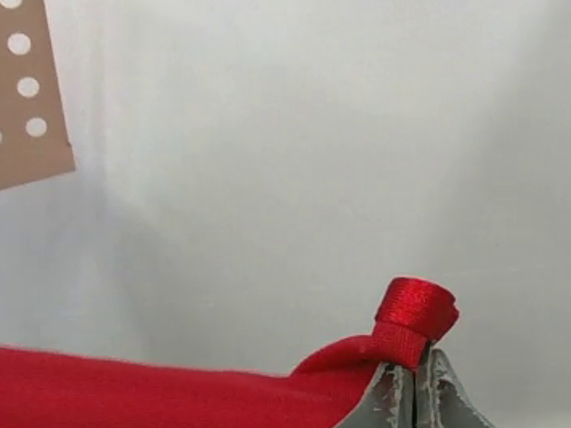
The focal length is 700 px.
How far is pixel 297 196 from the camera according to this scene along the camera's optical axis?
832 millimetres

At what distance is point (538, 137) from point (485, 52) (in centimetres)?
10.6

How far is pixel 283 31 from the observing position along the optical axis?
0.767 m

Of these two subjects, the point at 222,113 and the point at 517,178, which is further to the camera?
the point at 222,113

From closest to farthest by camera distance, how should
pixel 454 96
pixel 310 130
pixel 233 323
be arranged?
pixel 454 96 → pixel 310 130 → pixel 233 323

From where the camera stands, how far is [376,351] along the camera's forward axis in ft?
0.449

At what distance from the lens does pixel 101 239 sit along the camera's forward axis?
928 mm

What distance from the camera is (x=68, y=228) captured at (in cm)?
93.5

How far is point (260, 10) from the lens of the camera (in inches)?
30.16

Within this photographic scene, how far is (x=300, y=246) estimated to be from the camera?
2.800 feet

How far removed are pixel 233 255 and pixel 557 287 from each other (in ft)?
1.303

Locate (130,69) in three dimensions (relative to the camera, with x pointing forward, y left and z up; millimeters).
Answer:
(832, 164, 156)

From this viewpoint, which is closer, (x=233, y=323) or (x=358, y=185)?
(x=358, y=185)

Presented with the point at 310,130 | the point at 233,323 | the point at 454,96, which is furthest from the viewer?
the point at 233,323

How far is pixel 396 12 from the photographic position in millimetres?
725

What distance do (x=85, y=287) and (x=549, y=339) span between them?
0.601 m

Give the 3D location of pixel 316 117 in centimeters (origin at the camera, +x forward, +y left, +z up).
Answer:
(78.9, -3.8, 10.5)

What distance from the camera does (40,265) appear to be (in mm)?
971

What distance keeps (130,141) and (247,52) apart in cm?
18.3

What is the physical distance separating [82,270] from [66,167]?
7.86 inches

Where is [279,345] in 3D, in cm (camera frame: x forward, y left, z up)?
(91.2, 0.5, -17.2)

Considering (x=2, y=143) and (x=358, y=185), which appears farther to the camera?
(x=358, y=185)

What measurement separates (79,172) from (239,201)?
0.197 meters
